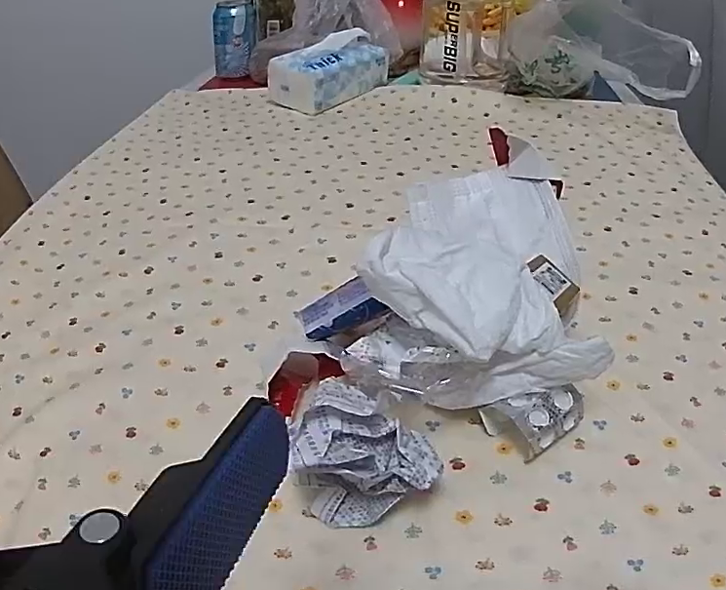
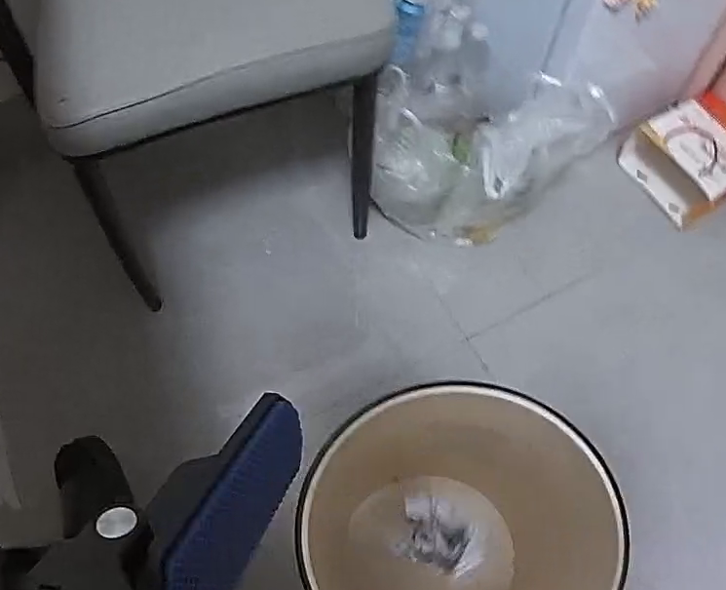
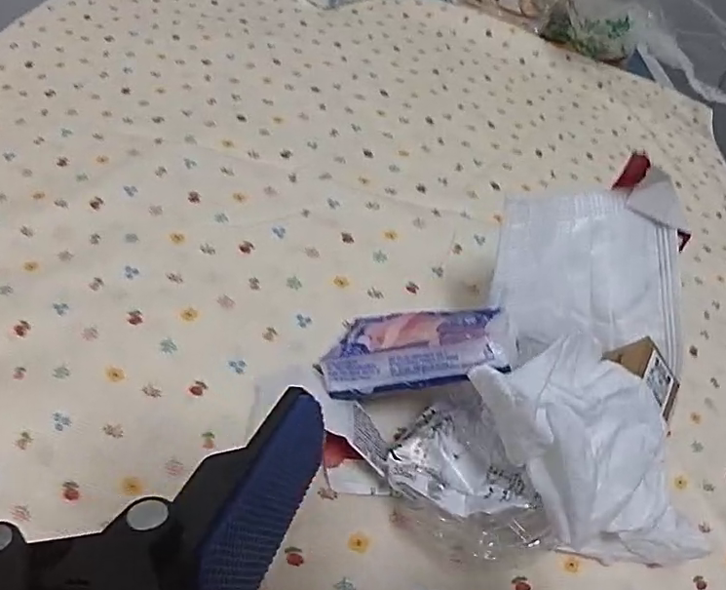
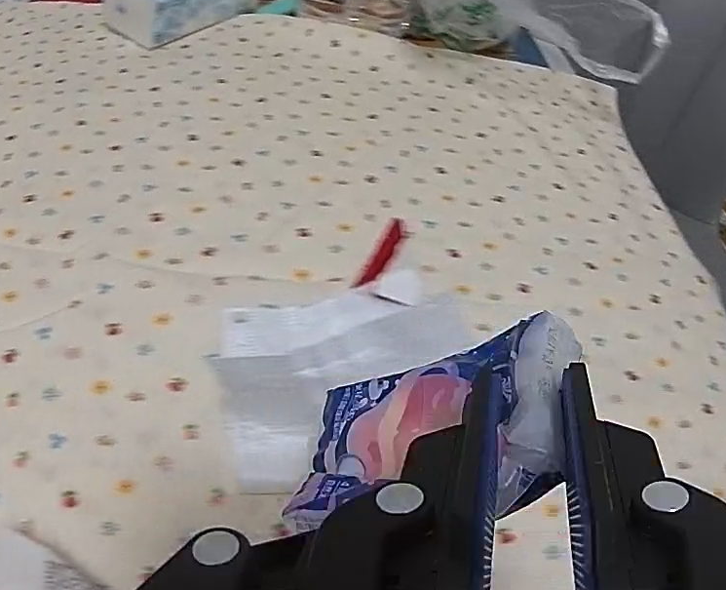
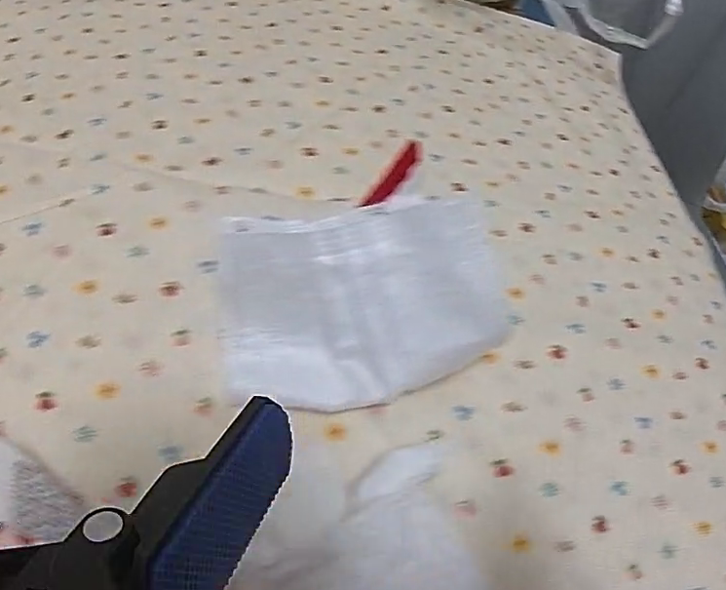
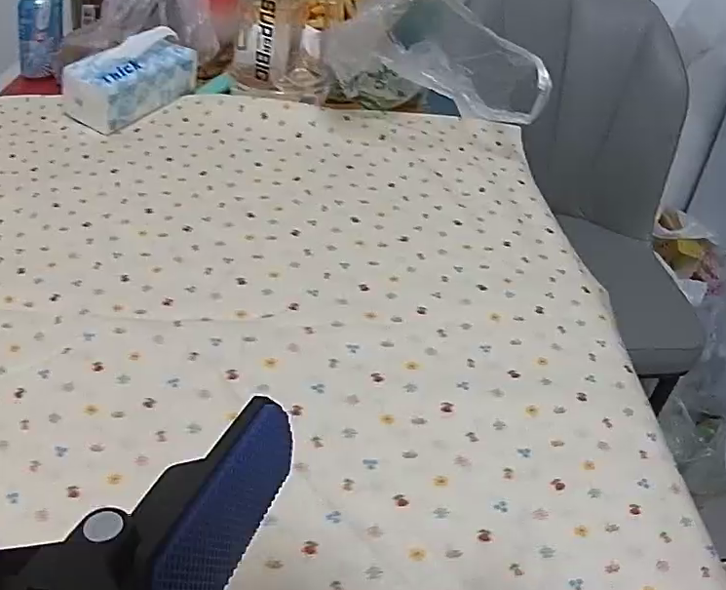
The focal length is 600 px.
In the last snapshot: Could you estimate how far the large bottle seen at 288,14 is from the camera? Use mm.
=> 582
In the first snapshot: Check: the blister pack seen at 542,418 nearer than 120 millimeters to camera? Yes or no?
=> No.
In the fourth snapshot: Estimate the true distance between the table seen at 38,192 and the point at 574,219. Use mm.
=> 361
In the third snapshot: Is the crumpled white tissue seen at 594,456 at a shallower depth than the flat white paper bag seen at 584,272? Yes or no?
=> Yes.
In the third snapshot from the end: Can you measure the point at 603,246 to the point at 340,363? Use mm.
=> 207
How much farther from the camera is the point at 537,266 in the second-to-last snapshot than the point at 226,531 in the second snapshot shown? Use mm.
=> 220
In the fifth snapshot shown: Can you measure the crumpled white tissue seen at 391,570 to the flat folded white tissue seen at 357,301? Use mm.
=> 95
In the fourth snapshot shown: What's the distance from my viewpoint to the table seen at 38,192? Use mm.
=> 334
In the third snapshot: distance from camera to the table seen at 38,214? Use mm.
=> 289
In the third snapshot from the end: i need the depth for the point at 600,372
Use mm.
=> 299
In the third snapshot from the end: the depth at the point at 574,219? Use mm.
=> 398
